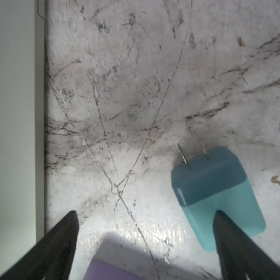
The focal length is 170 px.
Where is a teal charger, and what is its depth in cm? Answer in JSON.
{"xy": [216, 191], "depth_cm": 9.2}
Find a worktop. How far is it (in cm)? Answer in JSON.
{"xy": [251, 70], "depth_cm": 11.1}
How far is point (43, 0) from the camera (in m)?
0.119
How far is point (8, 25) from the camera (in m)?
0.115
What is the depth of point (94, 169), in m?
0.130
